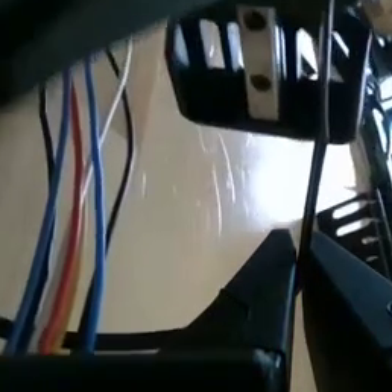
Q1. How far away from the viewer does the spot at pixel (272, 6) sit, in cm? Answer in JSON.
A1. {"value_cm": 11.6}

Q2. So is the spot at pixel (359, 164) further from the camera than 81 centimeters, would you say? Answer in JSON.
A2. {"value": false}

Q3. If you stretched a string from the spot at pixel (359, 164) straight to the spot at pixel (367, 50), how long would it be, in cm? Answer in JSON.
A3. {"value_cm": 38.5}

